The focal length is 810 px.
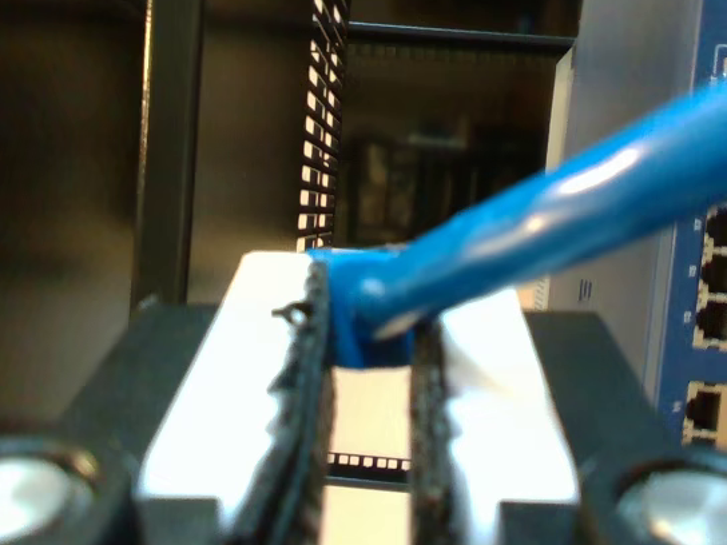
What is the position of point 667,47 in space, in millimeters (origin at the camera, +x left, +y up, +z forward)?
(-104, 77, 277)

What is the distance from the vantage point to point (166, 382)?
8.0cm

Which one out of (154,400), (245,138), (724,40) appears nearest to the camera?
(154,400)

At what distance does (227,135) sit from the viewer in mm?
311

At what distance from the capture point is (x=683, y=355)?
0.26 m

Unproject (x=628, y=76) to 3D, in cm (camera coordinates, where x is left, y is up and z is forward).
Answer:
(-10.9, 8.0, 33.3)

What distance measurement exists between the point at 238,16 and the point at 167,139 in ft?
0.25

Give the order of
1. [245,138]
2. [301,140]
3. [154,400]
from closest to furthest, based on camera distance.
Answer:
[154,400]
[245,138]
[301,140]

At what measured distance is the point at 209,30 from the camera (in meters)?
0.28

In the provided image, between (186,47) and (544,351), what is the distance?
208 mm

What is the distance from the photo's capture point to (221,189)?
12.08 inches

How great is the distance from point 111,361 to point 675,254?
20.9 cm

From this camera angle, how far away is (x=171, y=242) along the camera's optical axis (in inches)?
10.44

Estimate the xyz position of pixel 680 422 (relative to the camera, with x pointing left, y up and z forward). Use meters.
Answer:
(-0.101, -0.048, 0.257)

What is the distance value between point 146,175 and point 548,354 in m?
0.20

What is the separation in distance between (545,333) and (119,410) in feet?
0.15

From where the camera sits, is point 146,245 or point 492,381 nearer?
point 492,381

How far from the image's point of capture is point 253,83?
13.59 inches

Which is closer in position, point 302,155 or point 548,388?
point 548,388

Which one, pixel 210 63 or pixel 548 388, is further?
pixel 210 63

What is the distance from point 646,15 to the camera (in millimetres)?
309

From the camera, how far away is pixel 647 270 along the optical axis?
269 mm
